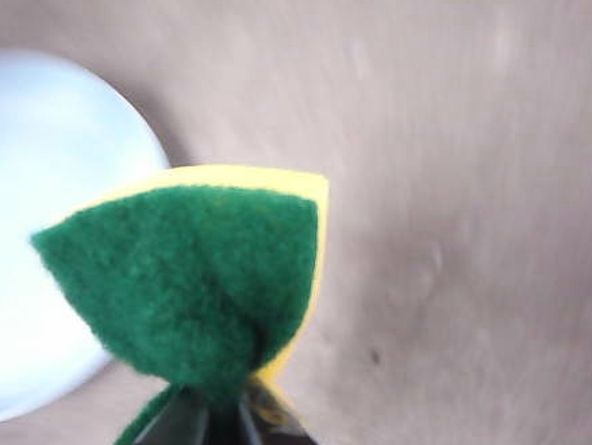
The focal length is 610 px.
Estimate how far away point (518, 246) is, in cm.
29.3
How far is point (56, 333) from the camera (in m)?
0.308
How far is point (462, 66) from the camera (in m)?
0.326
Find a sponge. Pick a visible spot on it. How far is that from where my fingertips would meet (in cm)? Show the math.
Where the fingertips would meet: at (222, 390), depth ≈ 13.4 cm
Sponge: at (189, 268), depth ≈ 12.7 cm
Forward = object depth − fingertip depth = 12.7 − 13.4 = -0.7 cm
Right of the fingertips ≈ -0.7 cm
Down from the fingertips ≈ -2.7 cm
Total distance = √(forward² + right² + down²) = √((-0.7)² + (-0.7)² + (-2.7)²) = 2.9 cm
